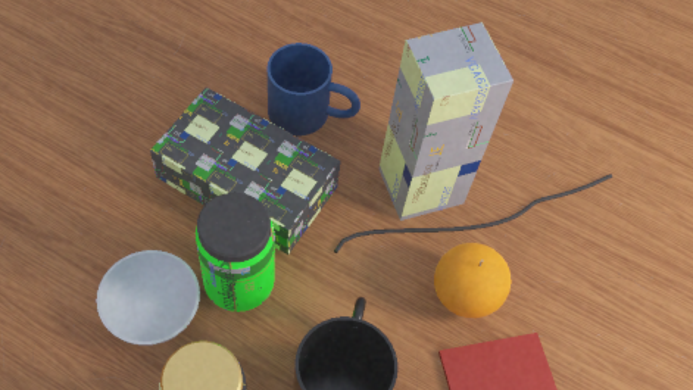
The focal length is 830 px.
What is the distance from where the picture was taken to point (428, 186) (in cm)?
85.3

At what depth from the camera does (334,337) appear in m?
0.77

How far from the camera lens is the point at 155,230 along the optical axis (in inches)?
34.40

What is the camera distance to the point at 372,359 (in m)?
0.79

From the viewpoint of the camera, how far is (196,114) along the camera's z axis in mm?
886

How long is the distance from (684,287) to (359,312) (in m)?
0.37

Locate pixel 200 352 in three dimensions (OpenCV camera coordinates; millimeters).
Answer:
(-120, 130, 676)

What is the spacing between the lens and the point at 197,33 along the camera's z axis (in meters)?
1.01

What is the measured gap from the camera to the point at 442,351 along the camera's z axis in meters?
0.82

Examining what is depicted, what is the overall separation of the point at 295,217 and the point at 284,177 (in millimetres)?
48

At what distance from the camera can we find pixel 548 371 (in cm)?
82.2

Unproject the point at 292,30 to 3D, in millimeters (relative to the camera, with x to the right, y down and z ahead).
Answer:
(-67, -201, 1025)

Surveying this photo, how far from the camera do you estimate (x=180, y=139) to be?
0.87 meters

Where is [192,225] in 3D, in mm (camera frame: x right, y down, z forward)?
(-165, 33, 880)
